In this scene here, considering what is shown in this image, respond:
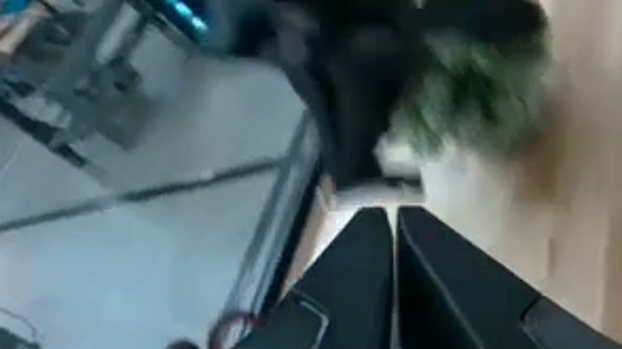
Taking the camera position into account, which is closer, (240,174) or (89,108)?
(240,174)

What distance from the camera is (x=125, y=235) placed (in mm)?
3062

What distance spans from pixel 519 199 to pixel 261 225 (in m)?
1.885

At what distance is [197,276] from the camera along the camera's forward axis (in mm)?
2469

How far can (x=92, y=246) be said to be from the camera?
324.7 cm

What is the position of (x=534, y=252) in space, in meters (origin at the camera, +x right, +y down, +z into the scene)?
(0.161, 0.056, 0.491)

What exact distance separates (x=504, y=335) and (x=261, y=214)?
235.9 centimetres

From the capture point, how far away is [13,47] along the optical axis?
3.247 metres

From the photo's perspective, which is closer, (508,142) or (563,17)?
(508,142)

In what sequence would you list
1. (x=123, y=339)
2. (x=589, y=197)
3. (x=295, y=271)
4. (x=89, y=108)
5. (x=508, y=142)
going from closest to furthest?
(x=589, y=197) < (x=508, y=142) < (x=295, y=271) < (x=123, y=339) < (x=89, y=108)

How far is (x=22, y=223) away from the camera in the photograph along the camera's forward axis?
13.557ft

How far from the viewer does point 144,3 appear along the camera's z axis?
148.44 inches

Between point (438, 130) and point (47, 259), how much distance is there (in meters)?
3.361

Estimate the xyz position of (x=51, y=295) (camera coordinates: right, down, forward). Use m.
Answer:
(-1.183, 0.547, 3.233)

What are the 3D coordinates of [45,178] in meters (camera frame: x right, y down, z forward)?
(-1.645, 0.021, 4.339)

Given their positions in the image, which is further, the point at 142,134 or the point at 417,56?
the point at 142,134

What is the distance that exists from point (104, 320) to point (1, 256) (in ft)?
5.031

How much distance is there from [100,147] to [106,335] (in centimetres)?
156.0

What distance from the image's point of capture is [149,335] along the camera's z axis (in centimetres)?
246.4

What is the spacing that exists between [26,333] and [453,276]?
340.7cm

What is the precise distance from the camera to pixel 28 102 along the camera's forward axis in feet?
12.386

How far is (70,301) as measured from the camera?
305.0 cm

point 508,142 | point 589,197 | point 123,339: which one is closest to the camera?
point 589,197
